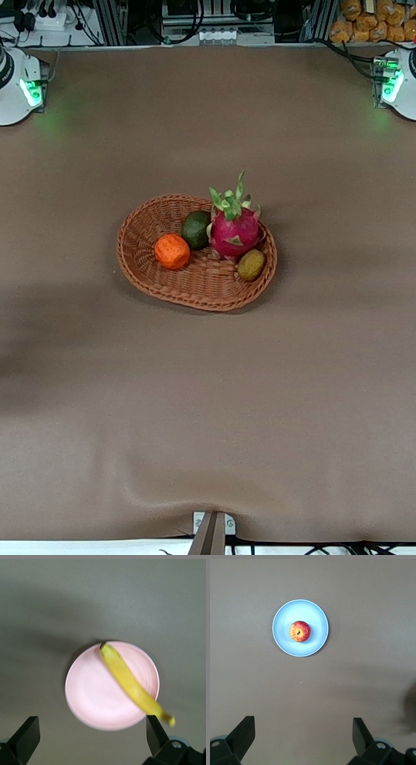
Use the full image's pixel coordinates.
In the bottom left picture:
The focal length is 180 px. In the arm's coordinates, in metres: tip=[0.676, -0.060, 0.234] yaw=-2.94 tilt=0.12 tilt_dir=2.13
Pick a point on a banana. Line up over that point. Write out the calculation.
Banana: at (130, 685)
Spot straight below the gripper: (93, 657)
Gap right in the image ≈ 0.072 m
Gap up in the image ≈ -0.056 m
Image right, in the arm's axes = (cos(yaw), sin(yaw)) = (cos(-2.94), sin(-2.94)) = (-0.980, -0.200)
Image up, in the arm's axes = (-sin(yaw), cos(yaw)) = (0.200, -0.980)
Move = gap right × image right + gap up × image up = 0.072 × (-0.980, -0.200) + (-0.056) × (0.200, -0.980) = (-0.082, 0.040) m
New position = tip + move = (0.676, -0.060) + (-0.082, 0.040) = (0.594, -0.020) m
Length of the move = √((-0.082)² + 0.040²) = 0.091 m
Lined up before the move (within 0.02 m)? 0.091 ≥ 0.02, so no
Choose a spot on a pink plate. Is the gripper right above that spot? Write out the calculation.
Pink plate: at (90, 695)
Spot straight below the gripper: (93, 657)
Gap right in the image ≈ -0.010 m
Gap up in the image ≈ -0.086 m
Image right, in the arm's axes = (cos(yaw), sin(yaw)) = (cos(-2.94), sin(-2.94)) = (-0.980, -0.200)
Image up, in the arm's axes = (-sin(yaw), cos(yaw)) = (0.200, -0.980)
Move = gap right × image right + gap up × image up = -0.010 × (-0.980, -0.200) + (-0.086) × (0.200, -0.980) = (-0.007, 0.086) m
New position = tip + move = (0.676, -0.060) + (-0.007, 0.086) = (0.669, 0.026) m
Length of the move = √((-0.007)² + 0.086²) = 0.086 m
Lined up (within 0.02 m)? 0.086 ≥ 0.02, so no
